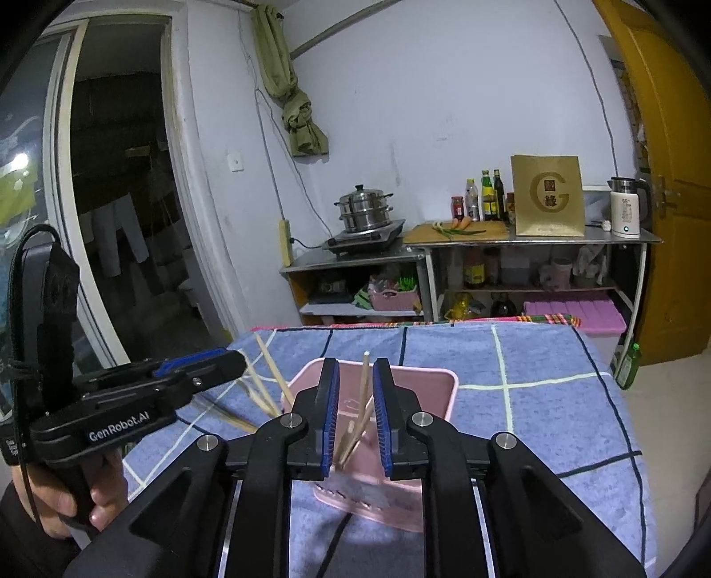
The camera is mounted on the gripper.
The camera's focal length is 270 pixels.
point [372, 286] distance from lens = 128 cm.
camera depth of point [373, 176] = 147 cm.
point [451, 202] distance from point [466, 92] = 64 cm.
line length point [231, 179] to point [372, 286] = 84 cm.
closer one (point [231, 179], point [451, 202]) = Point [231, 179].
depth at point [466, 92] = 103 cm.
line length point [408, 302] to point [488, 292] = 52 cm.
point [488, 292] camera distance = 136 cm.
